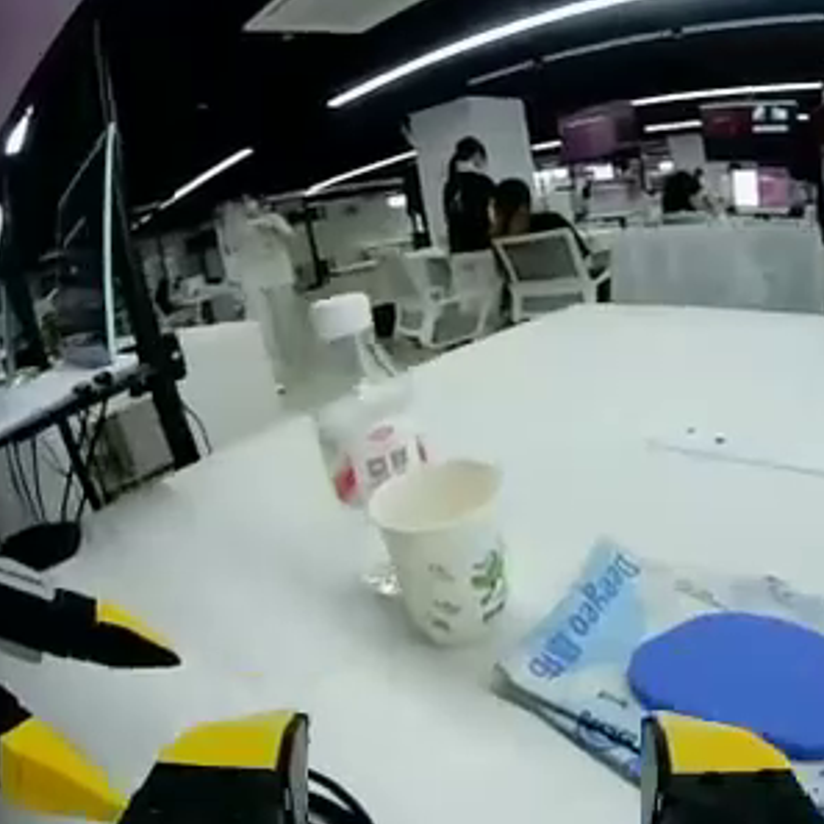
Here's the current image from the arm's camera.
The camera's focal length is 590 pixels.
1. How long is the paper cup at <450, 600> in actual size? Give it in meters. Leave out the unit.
0.095
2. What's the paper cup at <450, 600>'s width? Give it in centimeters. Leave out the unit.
5.2
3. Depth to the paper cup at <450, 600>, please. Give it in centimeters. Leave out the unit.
27.7
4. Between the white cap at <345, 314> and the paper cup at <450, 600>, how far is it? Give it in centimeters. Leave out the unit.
15.6
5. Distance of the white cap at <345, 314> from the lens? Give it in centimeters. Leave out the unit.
29.6
